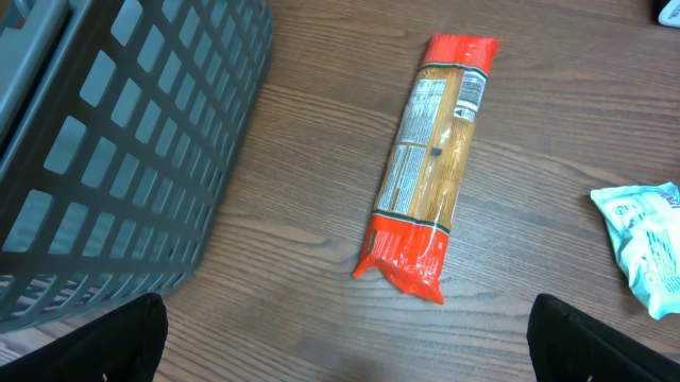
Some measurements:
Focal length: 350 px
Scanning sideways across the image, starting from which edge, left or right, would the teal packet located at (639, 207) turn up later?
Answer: left
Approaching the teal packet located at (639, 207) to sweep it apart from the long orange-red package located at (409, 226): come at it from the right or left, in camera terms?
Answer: left
